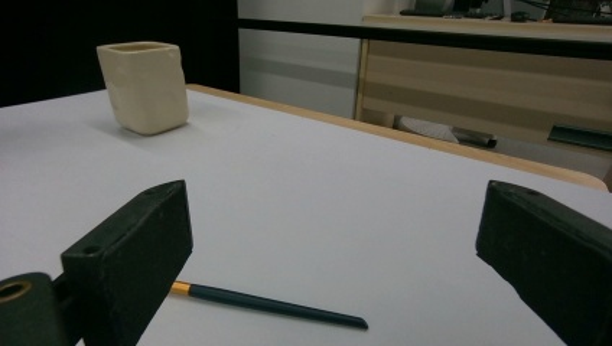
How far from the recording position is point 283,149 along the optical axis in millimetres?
395

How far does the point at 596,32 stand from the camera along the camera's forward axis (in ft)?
3.10

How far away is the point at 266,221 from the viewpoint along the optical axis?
26.3 cm

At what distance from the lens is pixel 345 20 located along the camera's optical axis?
139.8cm

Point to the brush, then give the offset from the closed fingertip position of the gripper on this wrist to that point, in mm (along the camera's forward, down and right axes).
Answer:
(270, 303), offset (73, 71, -29)

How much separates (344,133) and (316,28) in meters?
0.89

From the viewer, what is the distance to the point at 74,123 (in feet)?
1.49

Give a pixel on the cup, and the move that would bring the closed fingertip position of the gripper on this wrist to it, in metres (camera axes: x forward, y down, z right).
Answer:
(146, 87), offset (0.273, -0.112, -0.205)

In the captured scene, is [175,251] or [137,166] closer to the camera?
[175,251]

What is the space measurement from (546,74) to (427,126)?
80.1 centimetres

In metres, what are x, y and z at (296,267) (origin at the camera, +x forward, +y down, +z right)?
(0.217, 0.066, -0.006)

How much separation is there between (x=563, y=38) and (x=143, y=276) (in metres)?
1.38

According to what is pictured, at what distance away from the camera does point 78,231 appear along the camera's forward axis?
243 mm

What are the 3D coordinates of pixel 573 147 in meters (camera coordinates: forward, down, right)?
(1.174, -0.093, 1.013)

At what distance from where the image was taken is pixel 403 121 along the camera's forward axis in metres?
1.96

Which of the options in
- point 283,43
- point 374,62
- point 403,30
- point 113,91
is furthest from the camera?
point 283,43

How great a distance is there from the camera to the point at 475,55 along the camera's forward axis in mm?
1218

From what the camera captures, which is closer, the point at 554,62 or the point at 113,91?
the point at 113,91

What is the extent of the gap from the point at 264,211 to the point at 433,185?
0.18 m
